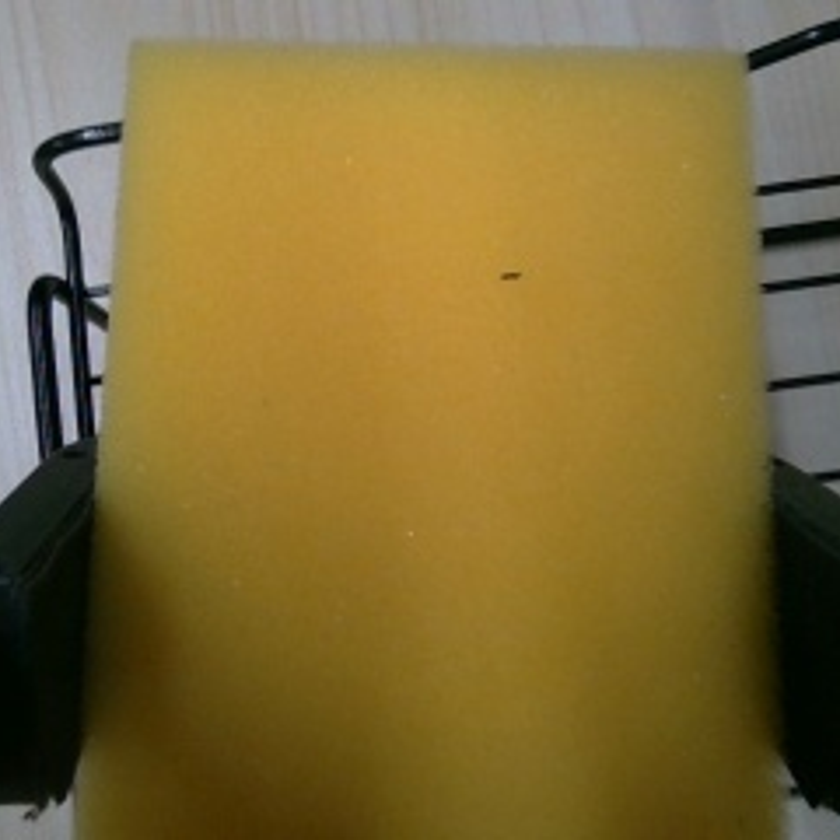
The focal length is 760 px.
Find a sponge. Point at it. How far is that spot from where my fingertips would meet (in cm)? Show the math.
Where the fingertips would meet: pixel (391, 463), depth ~ 11.2 cm
Sponge: pixel (432, 435), depth ~ 7.5 cm
Forward = object depth - fingertip depth = 7.5 - 11.2 = -3.7 cm
Right of the fingertips ~ 0.1 cm
Down from the fingertips ~ -0.5 cm
Total distance = sqrt(forward**2 + right**2 + down**2) = sqrt((-3.7)**2 + 0.1**2 + (-0.5)**2) = 3.7 cm
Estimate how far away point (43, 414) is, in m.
0.137
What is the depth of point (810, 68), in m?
0.175
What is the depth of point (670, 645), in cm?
7.3
